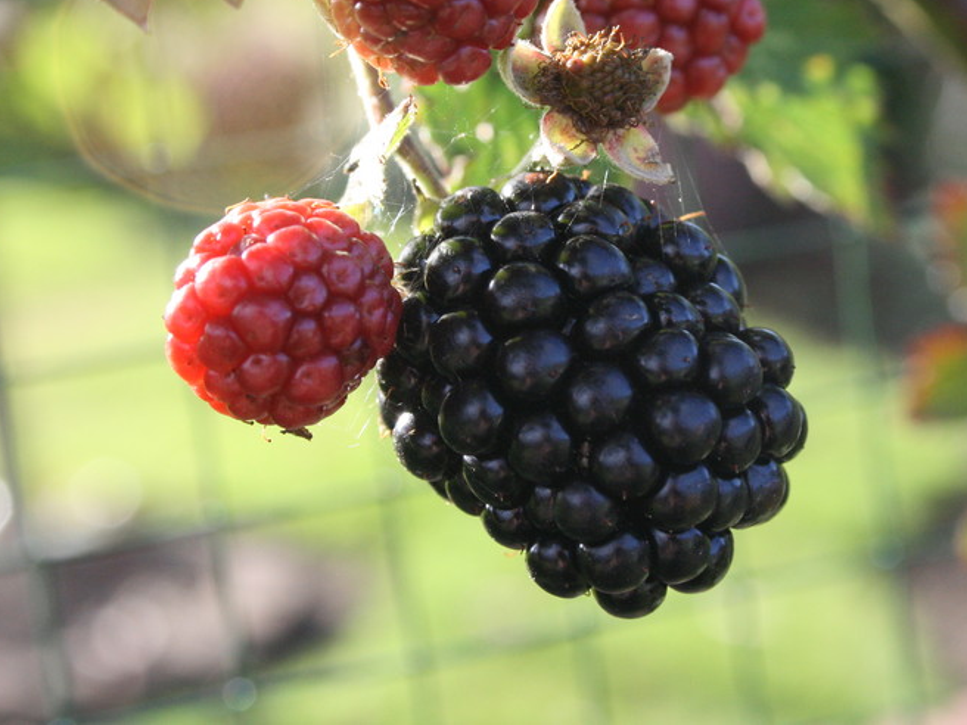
the ripe blackberry at pixel (587,389) width (centimetres): 1.9
line length the thorny stem at pixel (409,143) to the red berry on stem at pixel (282,310) (centimetres): 1.2
the thorny stem at pixel (409,143) depth from viewpoint (centimetres): 10.9
depth of the ripe blackberry at pixel (587,389) (centimetres): 10.4
the red berry on stem at pixel (282,310) width estimate (centimetres): 1.2
the dried flower calyx at pixel (591,92) camera distance (centimetres): 10.6
the red berry on stem at pixel (282,310) distance to camera (centimetres): 10.4
